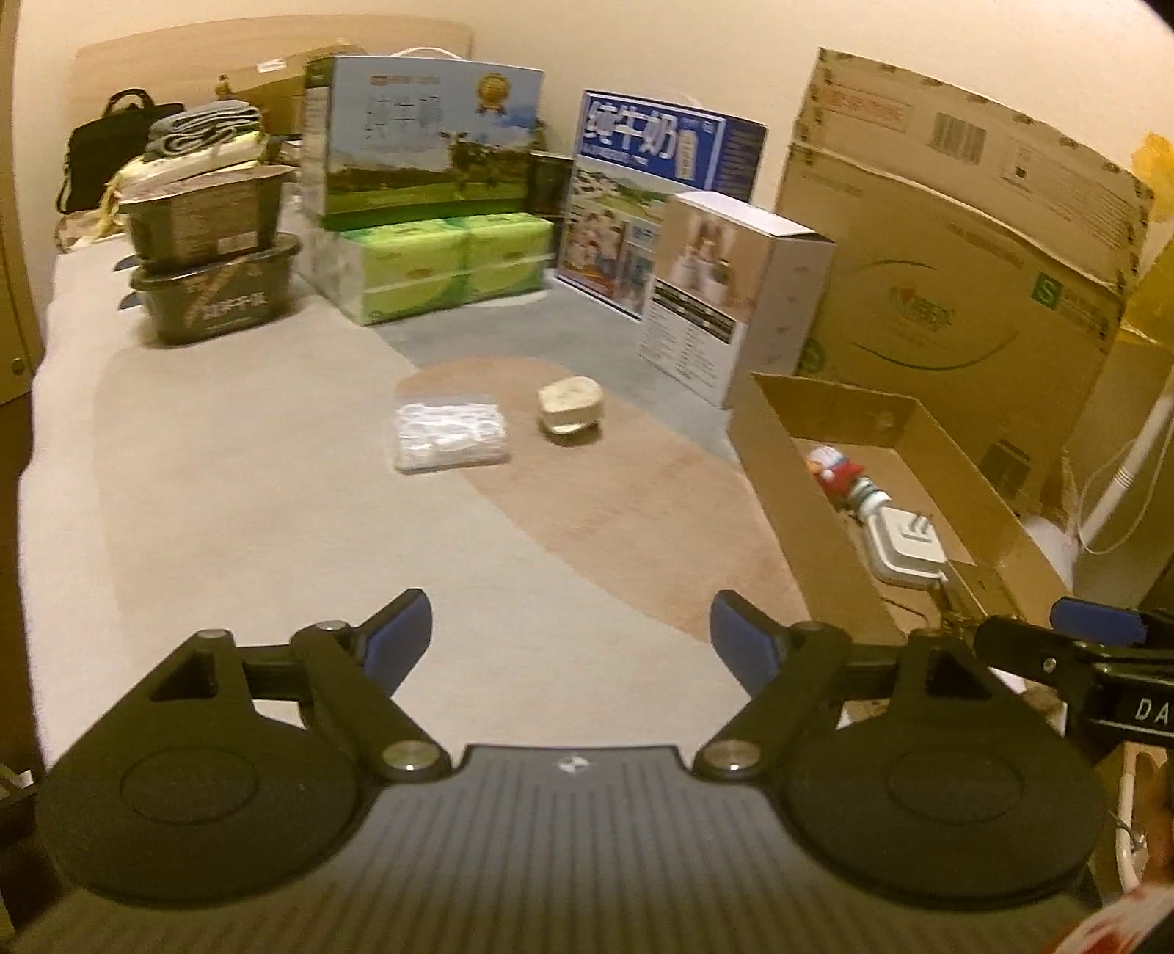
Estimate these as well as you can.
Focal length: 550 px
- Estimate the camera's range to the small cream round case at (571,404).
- About 42.0 cm
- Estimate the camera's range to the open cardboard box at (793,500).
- About 35.9 cm
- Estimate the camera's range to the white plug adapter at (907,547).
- About 34.9 cm
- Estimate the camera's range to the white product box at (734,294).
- About 46.5 cm
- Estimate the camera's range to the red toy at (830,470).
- About 39.1 cm
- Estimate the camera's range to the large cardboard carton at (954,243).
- About 39.7 cm
